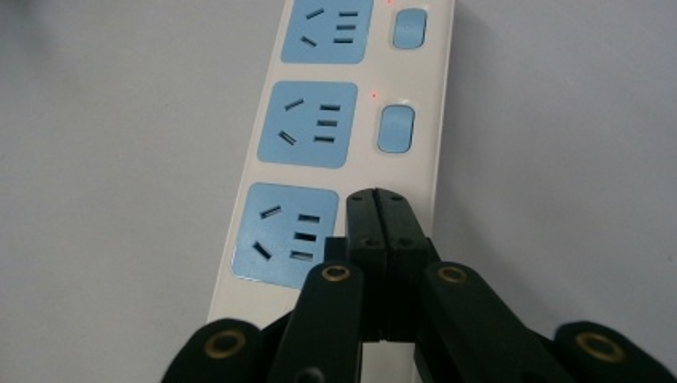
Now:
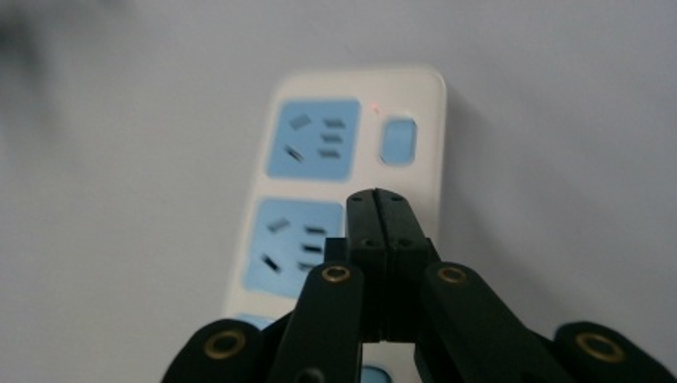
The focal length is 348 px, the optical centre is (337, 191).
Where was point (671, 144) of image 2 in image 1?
[655, 44]
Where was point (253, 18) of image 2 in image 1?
out of view
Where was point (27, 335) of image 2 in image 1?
[31, 235]
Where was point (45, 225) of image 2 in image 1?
[43, 134]
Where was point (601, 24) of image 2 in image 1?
out of view
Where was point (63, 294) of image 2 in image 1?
[66, 196]
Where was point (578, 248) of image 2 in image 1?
[567, 135]
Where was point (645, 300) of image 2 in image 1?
[622, 176]
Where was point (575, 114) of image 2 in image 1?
[571, 20]
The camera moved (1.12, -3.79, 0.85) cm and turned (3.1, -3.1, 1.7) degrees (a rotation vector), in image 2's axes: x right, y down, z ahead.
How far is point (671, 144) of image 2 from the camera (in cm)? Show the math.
Match in image 1: (655, 44)
Lens distortion: small
With the camera's turn undone = (655, 44) rotated by (-3.1, 3.1, -1.7) degrees = (679, 49)
Shift in y = 49 − 144 = -95 px
Pixels from centre = 49 − 191 = -142 px
Depth = (focal length × move down − pixels from centre × move ahead) / shift = (348 × (-3.79) − (-142) × 0.85) / (-95) = (-1318.92 − (-120.7)) / (-95) = -1198.22 / (-95) = 12.6 cm
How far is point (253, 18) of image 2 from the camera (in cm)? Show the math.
Match in image 1: out of view, so can't triangulate
Depth ≈ 21.0 cm
